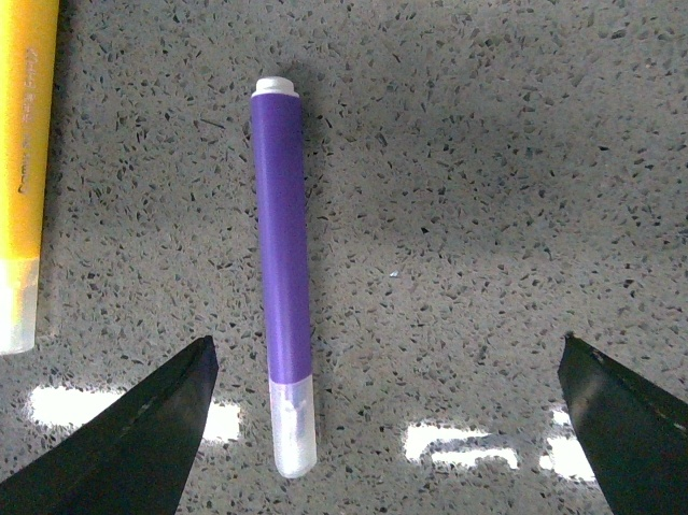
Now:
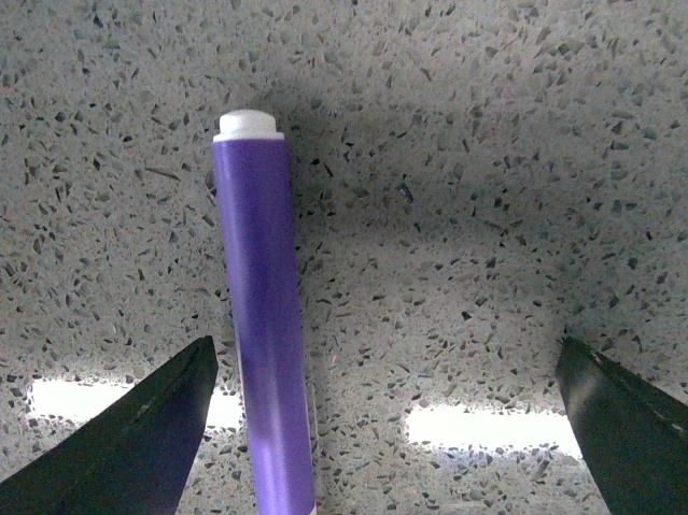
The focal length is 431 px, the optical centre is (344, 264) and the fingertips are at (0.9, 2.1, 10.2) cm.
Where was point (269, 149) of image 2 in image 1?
[290, 101]
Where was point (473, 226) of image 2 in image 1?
[428, 164]
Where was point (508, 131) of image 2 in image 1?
[452, 98]
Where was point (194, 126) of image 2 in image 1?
[237, 90]
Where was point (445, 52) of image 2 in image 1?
[409, 43]
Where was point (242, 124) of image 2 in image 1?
[272, 83]
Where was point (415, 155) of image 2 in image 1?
[388, 113]
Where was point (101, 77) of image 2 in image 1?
[175, 56]
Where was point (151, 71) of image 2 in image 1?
[209, 53]
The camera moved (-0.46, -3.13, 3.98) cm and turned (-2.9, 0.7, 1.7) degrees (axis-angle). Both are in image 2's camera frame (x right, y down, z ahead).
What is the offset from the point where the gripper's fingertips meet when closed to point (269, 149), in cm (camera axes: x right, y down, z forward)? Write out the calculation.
In image 1: (290, 101)
Lens distortion: small
With the camera's turn undone = (290, 101) rotated by (2.9, -0.7, -1.7) degrees = (278, 77)
Parallax in y = 77 - 149 = -72 px
Pixels from centre = 77 - 264 = -187 px
Depth = (focal length * move down - pixels from centre * move ahead) / parallax = (431 * (-3.13) - (-187) * 3.98) / (-72) = (-1349.03 - (-744.26)) / (-72) = -604.77 / (-72) = 8.4 cm
Right of the camera = (x - centre x) * depth / focal length = (269 - 344) * 8.4 / 431 = -1.5 cm
Down from the camera = (y - centre y) * depth / focal length = (149 - 264) * 8.4 / 431 = -2.2 cm
Offset = (right, down, depth) - fingertips = (-1.5, -2.2, 8.4) - (0.9, 2.1, 10.2) = (-2.4, -4.3, -1.8) cm
Would the fingertips close on that exact spot? no
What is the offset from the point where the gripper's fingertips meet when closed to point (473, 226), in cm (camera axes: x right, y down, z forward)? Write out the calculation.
In image 1: (428, 164)
Lens distortion: small
With the camera's turn undone = (428, 164) rotated by (2.9, -0.7, -1.7) degrees = (420, 139)
Parallax in y = 139 - 226 = -87 px
Pixels from centre = 139 - 264 = -125 px
Depth = (focal length * move down - pixels from centre * move ahead) / parallax = (431 * (-3.13) - (-125) * 3.98) / (-87) = (-1349.03 - (-497.5)) / (-87) = -851.53 / (-87) = 9.8 cm
Right of the camera = (x - centre x) * depth / focal length = (473 - 344) * 9.8 / 431 = 2.9 cm
Down from the camera = (y - centre y) * depth / focal length = (226 - 264) * 9.8 / 431 = -0.9 cm
Offset = (right, down, depth) - fingertips = (2.9, -0.9, 9.8) - (0.9, 2.1, 10.2) = (2.0, -3.0, -0.4) cm
Would the fingertips close on that exact spot? no
